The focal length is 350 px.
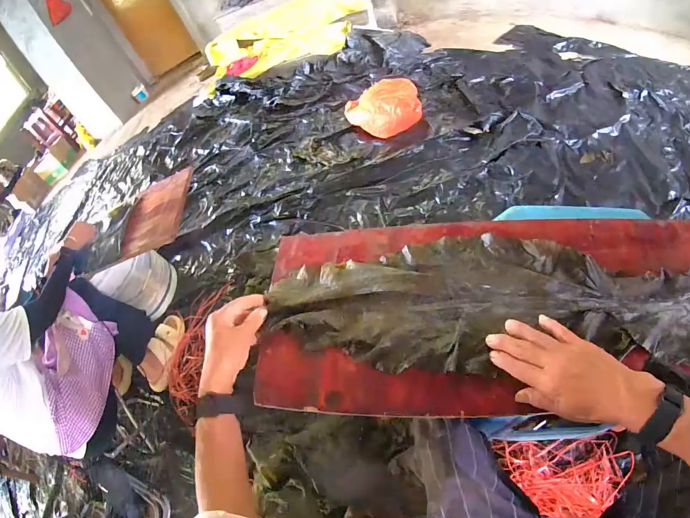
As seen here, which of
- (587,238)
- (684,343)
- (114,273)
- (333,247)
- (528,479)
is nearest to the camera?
(684,343)

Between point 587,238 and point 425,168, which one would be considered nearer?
point 587,238

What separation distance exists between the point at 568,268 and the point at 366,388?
287mm

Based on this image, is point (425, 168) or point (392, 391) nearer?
point (392, 391)

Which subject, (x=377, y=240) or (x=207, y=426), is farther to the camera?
(x=377, y=240)

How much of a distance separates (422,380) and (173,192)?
2.707 feet

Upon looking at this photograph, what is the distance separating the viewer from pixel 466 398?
34.2 centimetres

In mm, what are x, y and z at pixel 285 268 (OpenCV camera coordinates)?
(-87, 13, 508)

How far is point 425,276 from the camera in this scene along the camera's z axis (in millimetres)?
429

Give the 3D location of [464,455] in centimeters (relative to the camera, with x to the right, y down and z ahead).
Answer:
(15.0, 25.7, 38.8)

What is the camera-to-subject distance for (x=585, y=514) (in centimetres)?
48.3

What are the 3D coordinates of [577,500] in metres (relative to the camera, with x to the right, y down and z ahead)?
(0.498, 0.531, 0.510)

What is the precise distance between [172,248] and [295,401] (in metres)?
1.118

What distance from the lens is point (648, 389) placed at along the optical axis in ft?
0.669

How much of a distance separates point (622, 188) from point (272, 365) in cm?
112.7

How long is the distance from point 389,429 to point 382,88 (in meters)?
1.105

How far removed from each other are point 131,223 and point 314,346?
2.536 ft

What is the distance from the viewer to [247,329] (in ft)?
1.459

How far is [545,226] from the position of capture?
16.32 inches

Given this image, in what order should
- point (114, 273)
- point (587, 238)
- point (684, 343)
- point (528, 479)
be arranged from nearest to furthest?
point (684, 343)
point (587, 238)
point (528, 479)
point (114, 273)

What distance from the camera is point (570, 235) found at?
393mm

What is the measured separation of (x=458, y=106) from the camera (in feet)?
3.885

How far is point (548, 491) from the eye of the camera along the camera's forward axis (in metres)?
0.538
